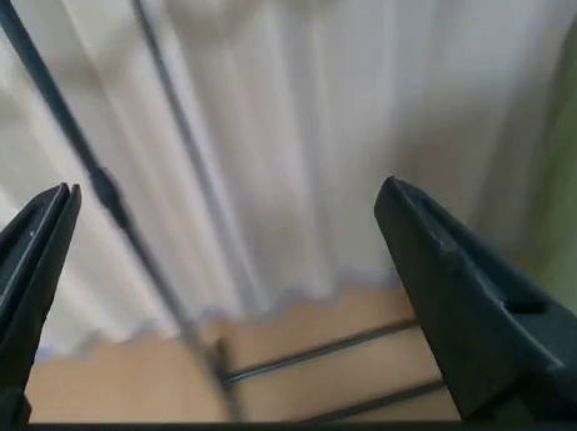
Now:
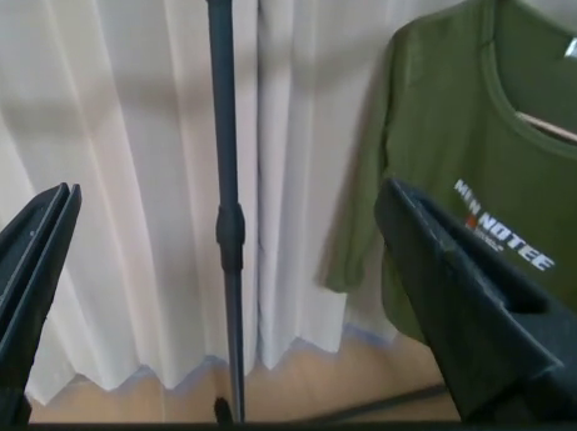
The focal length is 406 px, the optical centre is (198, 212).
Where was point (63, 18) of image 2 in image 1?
out of view
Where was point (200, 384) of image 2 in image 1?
[202, 330]
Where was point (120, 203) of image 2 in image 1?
[74, 175]
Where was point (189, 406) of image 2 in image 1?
[192, 350]
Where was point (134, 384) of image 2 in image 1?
[144, 335]
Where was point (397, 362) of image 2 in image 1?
[394, 298]
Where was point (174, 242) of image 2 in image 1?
[137, 204]
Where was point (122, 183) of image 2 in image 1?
[66, 157]
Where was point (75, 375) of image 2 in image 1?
[93, 329]
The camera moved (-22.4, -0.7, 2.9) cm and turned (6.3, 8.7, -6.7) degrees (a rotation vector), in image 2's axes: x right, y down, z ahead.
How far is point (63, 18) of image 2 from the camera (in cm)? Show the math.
Match in image 1: out of view, so can't triangulate
Estimated depth ≈ 55.2 cm
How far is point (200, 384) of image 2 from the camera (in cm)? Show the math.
Match in image 1: (202, 330)
Lens distortion: small
Without the rotation = (202, 330) rotated by (-6.3, -8.7, 6.7) degrees = (122, 378)
Parallax in x = 122 - 200 = -78 px
Pixels from centre = 122 - 198 = -76 px
Depth = (focal length × move right - pixels from centre × move ahead) / parallax = (406 × (-22.4) - (-76) × 2.9) / (-78) = (-9094.4 - (-220.4)) / (-78) = -8874 / (-78) = 113.8 cm
